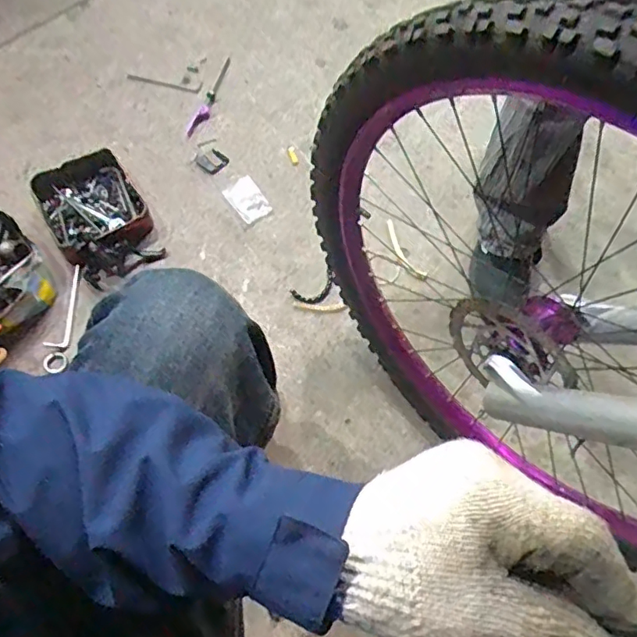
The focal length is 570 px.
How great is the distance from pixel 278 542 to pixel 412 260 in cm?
79.7

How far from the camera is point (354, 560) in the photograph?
257 mm

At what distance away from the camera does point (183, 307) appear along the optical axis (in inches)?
15.01

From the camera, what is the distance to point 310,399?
89.9cm

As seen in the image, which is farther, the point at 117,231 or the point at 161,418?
the point at 117,231

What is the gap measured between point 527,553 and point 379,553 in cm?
6.4

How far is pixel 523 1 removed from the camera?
1.235 ft

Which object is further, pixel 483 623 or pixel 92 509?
pixel 92 509

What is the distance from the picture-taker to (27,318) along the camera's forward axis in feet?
2.905

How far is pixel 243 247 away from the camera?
962mm

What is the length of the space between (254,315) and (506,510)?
723mm

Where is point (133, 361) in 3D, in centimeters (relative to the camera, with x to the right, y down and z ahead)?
(-12.0, 2.8, 37.4)

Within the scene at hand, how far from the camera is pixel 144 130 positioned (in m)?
1.000

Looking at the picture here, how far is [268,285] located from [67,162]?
15.04 inches

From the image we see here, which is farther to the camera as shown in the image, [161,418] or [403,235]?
[403,235]

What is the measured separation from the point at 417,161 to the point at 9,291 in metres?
0.732

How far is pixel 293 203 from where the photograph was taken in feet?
3.297

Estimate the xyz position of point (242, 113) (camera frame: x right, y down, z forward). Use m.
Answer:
(-0.134, -0.362, 1.014)

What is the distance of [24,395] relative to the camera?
31.2cm

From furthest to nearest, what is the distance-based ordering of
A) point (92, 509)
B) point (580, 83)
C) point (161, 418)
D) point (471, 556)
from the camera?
1. point (580, 83)
2. point (161, 418)
3. point (92, 509)
4. point (471, 556)

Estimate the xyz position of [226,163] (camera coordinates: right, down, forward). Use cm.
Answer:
(-15.7, -26.6, 98.5)

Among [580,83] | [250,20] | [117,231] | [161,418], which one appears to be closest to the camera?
[161,418]

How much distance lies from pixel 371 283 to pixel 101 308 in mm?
472
